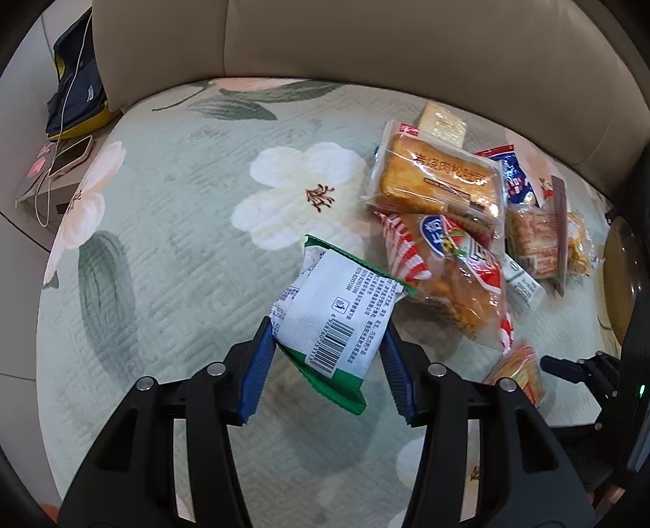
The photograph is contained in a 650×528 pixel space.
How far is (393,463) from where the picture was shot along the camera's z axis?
136 millimetres

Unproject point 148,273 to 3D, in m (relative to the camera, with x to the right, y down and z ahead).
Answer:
(-0.144, 0.009, 0.167)

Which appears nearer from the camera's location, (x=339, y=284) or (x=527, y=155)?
(x=339, y=284)

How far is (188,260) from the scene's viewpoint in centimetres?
17.6

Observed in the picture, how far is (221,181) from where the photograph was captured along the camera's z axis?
207mm

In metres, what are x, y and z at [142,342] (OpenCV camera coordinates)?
(-0.139, 0.061, 0.146)

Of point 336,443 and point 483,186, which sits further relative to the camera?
point 483,186

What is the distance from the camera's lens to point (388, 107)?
0.265 m

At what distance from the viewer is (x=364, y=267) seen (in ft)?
0.399

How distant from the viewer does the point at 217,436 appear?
0.161 ft

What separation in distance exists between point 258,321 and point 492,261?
0.546 feet

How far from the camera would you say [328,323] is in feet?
0.358

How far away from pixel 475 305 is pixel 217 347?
0.170 metres

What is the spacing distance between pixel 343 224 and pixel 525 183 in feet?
0.721

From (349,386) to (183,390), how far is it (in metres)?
0.070

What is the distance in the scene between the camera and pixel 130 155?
213 mm

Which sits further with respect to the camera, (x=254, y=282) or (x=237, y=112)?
(x=237, y=112)

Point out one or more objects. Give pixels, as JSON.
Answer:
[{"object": "bag", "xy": [75, 77]}, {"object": "backrest", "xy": [366, 41]}]
